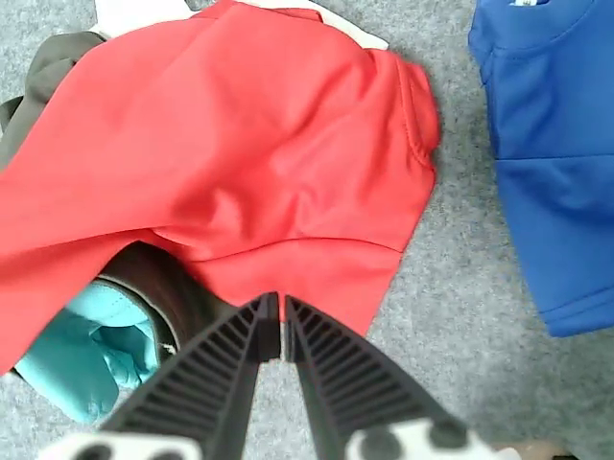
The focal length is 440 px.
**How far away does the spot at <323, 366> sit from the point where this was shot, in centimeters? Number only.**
9.9

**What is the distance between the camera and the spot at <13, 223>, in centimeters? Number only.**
16.7

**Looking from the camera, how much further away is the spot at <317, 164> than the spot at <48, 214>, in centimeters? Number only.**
4.4

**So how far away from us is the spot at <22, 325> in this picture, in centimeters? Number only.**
16.7

